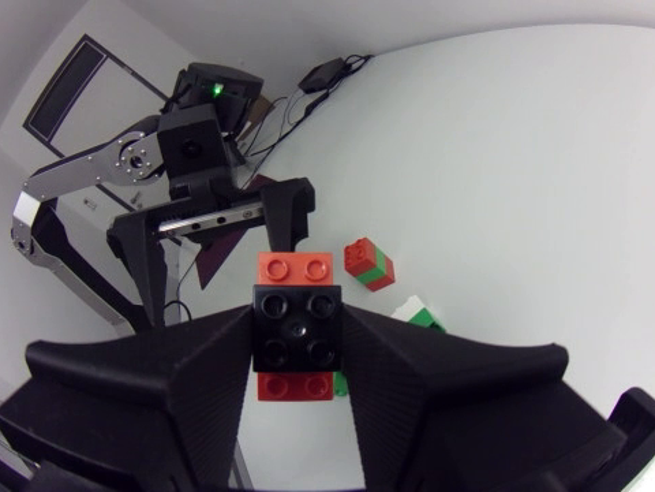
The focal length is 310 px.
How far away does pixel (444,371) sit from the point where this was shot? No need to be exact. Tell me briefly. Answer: Roughly 0.05 m.
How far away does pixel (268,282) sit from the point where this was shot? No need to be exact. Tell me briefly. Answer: Roughly 0.12 m.
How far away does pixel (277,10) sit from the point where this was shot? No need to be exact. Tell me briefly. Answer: Roughly 0.92 m.
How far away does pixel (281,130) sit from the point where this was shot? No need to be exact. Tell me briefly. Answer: Roughly 1.10 m.
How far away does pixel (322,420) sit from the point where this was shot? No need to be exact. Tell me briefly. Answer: Roughly 0.31 m.
